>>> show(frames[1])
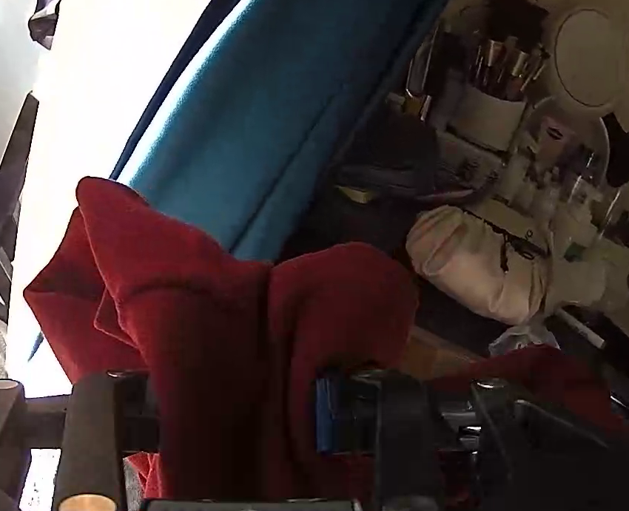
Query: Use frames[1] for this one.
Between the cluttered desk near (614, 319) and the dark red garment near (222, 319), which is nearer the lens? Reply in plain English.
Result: The dark red garment near (222, 319) and the cluttered desk near (614, 319) differ in depth, and the closer of them is the dark red garment.
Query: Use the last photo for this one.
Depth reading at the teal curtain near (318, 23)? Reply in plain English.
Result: The camera depth at the teal curtain near (318, 23) is 0.431 meters.
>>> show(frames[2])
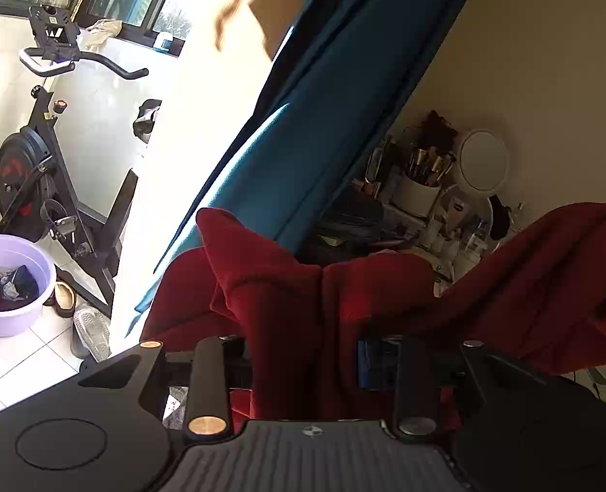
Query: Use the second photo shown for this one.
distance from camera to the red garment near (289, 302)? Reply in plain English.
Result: Relative to the camera, the red garment near (289, 302) sits at a depth of 0.117 meters.
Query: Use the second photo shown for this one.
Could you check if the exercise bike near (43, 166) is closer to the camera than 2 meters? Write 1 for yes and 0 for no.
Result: 1
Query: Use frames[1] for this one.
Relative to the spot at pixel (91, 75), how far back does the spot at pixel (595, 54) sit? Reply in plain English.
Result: Relative to the camera, the spot at pixel (595, 54) is deeper than the spot at pixel (91, 75) by 0.326 meters.
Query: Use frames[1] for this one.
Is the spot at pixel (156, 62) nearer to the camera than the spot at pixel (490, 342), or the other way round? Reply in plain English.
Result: Of the spot at pixel (490, 342) and the spot at pixel (156, 62), the lower depth value goes to the spot at pixel (156, 62).
